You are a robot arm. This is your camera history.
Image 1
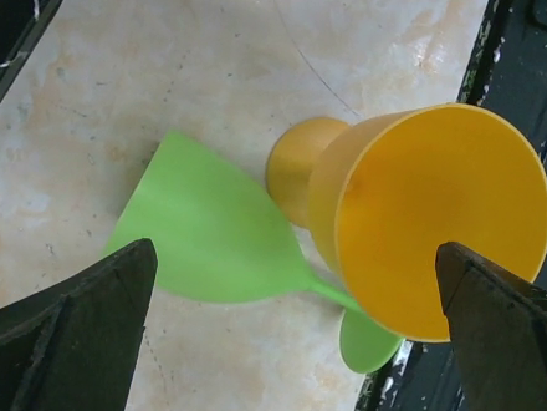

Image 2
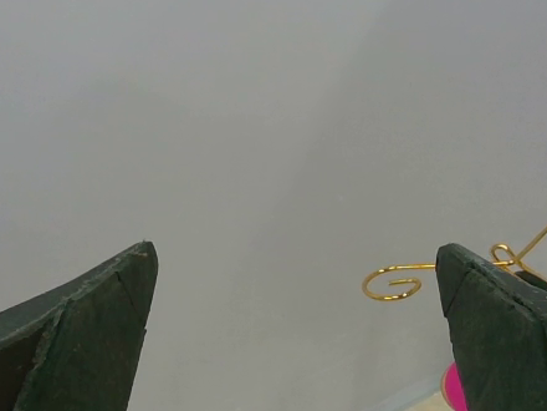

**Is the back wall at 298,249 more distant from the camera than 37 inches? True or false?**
False.

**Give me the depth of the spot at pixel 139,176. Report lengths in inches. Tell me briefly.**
It's roughly 20.0 inches from the lens.

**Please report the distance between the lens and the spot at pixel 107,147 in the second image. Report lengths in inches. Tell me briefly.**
19.3 inches from the camera.

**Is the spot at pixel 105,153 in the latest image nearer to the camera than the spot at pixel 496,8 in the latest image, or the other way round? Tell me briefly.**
The nearer one is the spot at pixel 105,153 in the latest image.

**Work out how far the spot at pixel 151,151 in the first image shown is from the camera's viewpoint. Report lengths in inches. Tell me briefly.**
Roughly 12.0 inches from the viewpoint.

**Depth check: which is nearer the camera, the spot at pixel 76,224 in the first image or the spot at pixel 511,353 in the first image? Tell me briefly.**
The spot at pixel 511,353 in the first image is nearer.

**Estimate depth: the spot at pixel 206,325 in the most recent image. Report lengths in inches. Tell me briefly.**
Close to 22.7 inches.

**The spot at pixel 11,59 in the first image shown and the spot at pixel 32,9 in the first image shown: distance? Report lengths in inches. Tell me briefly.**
It comes to 1.2 inches.

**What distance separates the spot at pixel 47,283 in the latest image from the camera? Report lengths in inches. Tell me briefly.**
It's about 20.1 inches away.

